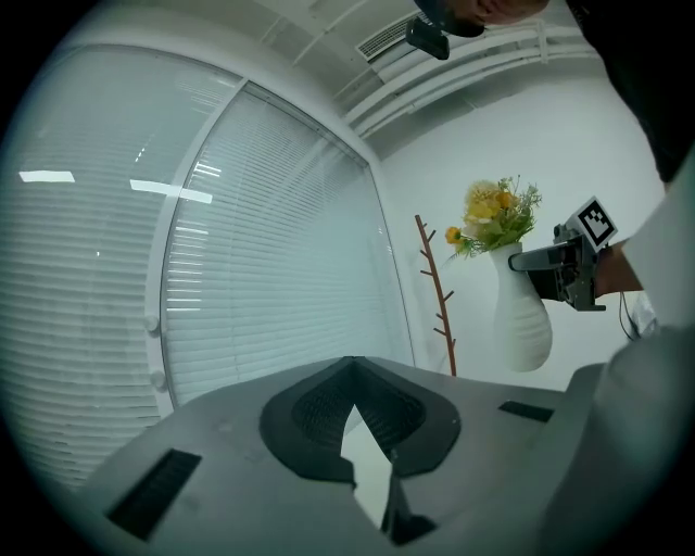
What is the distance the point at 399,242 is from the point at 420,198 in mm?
399

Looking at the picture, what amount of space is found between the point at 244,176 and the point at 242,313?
40.0 cm

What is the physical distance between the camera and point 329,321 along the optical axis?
1.685ft

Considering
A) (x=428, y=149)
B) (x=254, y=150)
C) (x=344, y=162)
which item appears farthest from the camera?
(x=428, y=149)

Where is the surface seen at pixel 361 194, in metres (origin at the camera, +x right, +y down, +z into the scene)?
(0.071, -0.492, 0.922)

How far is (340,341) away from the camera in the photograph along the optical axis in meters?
0.522

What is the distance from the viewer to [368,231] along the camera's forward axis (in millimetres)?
860

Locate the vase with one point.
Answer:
(523, 318)

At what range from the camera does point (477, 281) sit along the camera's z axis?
84.8cm

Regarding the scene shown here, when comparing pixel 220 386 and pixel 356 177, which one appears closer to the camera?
pixel 220 386

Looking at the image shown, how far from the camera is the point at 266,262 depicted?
40.7 cm

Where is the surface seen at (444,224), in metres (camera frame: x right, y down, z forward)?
(0.644, -0.355, 0.988)

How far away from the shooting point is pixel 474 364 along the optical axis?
79.1 cm

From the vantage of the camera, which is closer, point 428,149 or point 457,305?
point 457,305

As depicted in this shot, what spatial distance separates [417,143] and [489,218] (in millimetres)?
1472

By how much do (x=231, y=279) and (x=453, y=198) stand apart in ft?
4.237

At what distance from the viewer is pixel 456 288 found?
92.1 centimetres

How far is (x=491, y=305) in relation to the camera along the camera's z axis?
78.4 cm
